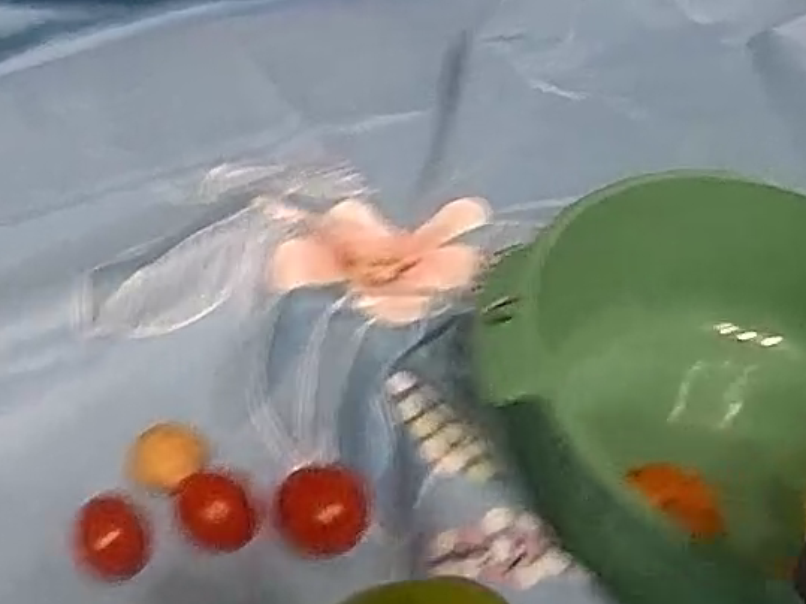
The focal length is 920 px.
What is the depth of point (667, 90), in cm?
57.1
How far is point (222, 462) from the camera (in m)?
0.329
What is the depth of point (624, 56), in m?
0.578
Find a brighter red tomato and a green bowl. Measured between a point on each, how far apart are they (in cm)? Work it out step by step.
Brighter red tomato: pixel (323, 504), depth ≈ 29.7 cm
Green bowl: pixel (723, 329), depth ≈ 38.5 cm
Gap across the image ≈ 17.7 cm
Depth gap = 38.5 - 29.7 = 8.8 cm
Total distance = sqrt(gap across the image^2 + depth gap^2) = sqrt(17.7^2 + 8.8^2) = 19.8 cm
